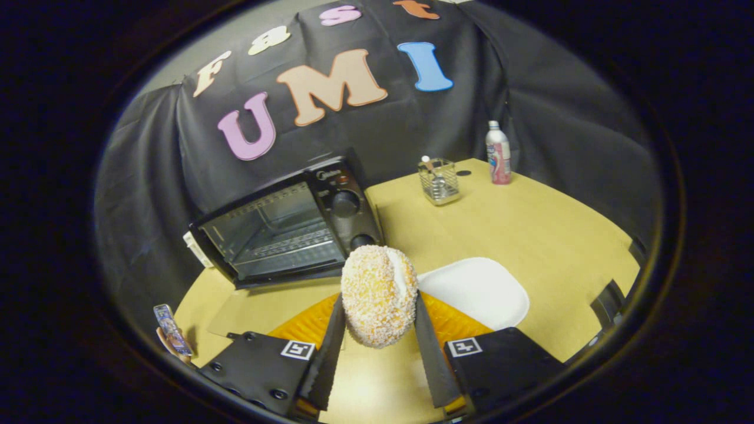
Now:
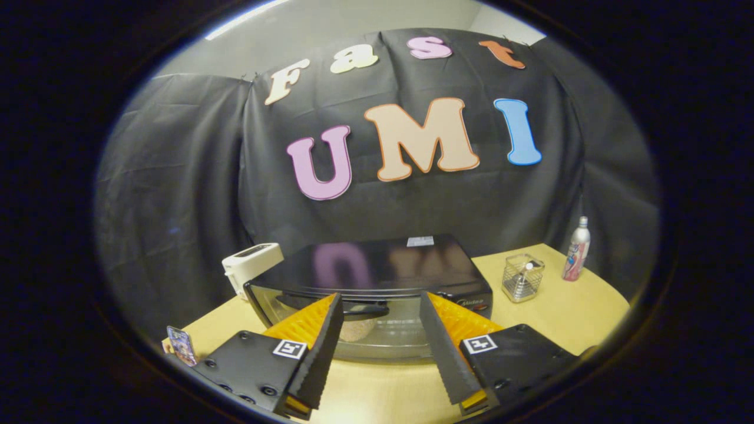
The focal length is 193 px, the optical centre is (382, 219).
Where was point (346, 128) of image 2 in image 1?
[264, 94]
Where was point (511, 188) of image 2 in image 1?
[424, 111]
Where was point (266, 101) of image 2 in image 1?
[194, 94]
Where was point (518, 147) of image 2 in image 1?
[425, 77]
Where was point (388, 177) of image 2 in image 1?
[304, 122]
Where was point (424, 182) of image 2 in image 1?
[338, 120]
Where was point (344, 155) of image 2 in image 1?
[266, 116]
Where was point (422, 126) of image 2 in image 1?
[328, 76]
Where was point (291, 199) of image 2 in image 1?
[230, 167]
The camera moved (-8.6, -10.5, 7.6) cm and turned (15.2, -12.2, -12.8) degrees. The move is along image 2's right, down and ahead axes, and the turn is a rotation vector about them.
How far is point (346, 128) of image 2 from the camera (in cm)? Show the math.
Match in image 1: (264, 94)
Lens distortion: too large to triangulate
Depth by eye ~ 62.5 cm
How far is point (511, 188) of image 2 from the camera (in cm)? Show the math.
Match in image 1: (424, 111)
Lens distortion: too large to triangulate
Depth by eye ~ 55.6 cm
